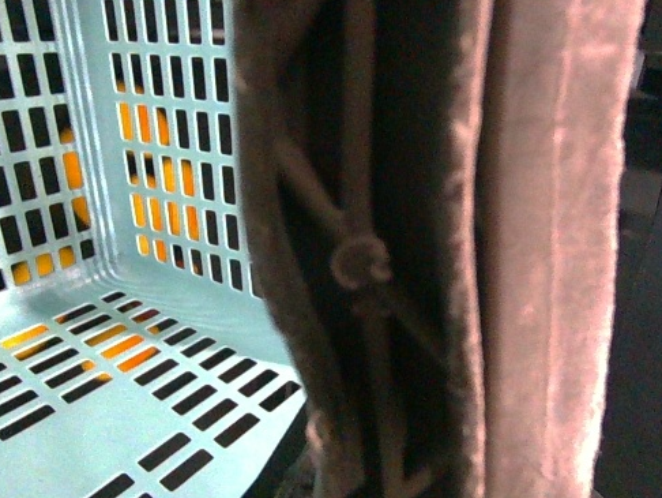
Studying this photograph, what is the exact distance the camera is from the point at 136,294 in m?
0.33

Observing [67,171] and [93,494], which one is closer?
[93,494]

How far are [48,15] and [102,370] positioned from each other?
0.606 feet

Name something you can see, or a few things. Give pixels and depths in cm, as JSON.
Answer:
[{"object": "lattice wall", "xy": [0, 126], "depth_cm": 28.4}]

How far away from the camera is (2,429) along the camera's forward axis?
0.24 m

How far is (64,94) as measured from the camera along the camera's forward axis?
0.30 metres

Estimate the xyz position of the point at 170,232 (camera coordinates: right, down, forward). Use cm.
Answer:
(-9.5, -1.0, 32.9)

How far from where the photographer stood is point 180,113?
0.30 metres

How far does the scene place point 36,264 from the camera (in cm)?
31.7

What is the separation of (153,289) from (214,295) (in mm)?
41

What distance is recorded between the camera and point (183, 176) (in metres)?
0.31

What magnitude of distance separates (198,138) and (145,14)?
6.7cm

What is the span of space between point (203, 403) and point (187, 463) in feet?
0.11

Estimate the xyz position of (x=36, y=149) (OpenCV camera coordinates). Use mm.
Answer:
(-159, -54, 299)

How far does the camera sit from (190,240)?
0.33 metres

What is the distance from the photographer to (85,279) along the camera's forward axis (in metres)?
0.34

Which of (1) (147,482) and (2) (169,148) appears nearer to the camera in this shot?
(1) (147,482)
